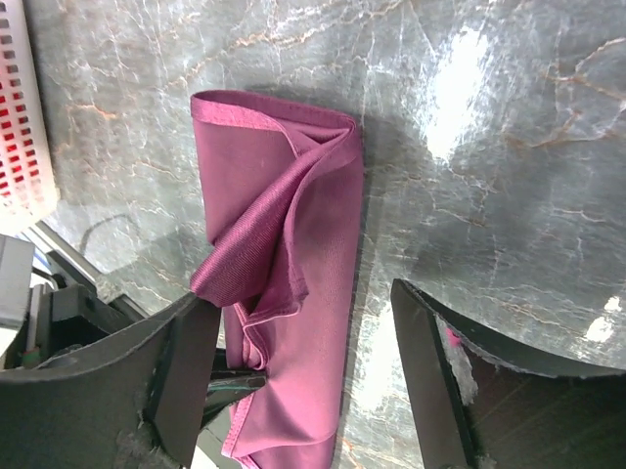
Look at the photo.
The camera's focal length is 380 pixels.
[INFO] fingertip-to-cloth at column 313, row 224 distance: 2.6 centimetres
